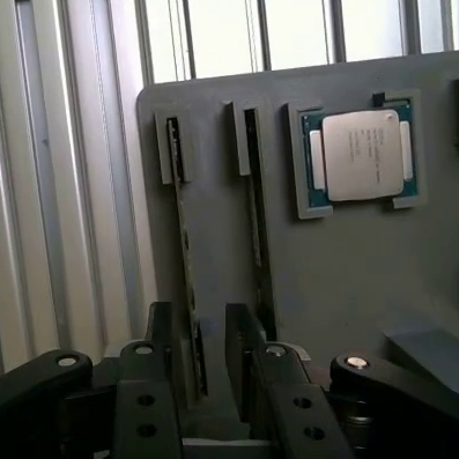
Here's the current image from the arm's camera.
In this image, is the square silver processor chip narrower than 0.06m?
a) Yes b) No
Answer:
a)
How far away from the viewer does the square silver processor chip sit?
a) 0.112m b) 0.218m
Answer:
b)
